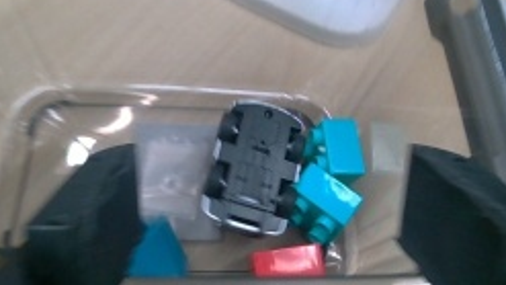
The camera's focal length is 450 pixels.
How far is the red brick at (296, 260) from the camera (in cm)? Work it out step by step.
True span ≈ 3.3 cm
Edge pixels: (250, 263), (322, 259)
Span in pixels = √((322 - 250)² + (263 - 259)²) = 72 px
Depth = focal length · true span / span in pixels = 450 · 3.3 / 72 = 20.6 cm
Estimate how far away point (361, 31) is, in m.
0.30
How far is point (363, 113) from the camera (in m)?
0.28
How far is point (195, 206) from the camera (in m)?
0.25
